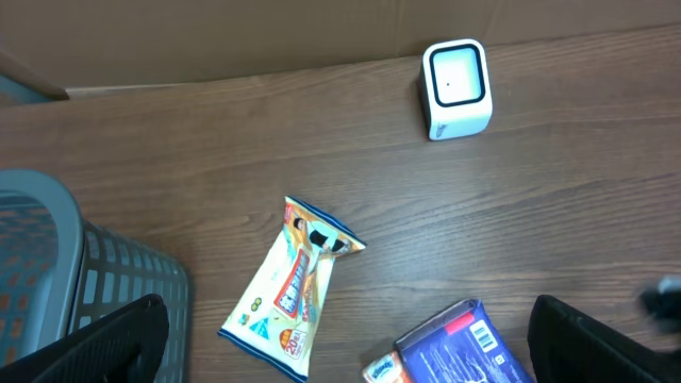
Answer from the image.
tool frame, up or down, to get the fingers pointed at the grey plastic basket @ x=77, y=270 Down.
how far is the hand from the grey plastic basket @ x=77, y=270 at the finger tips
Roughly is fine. Roughly 25 cm.
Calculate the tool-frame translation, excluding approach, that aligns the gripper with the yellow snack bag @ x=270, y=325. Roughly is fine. 10 cm left; 29 cm down.
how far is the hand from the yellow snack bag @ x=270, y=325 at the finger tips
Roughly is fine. Roughly 41 cm.
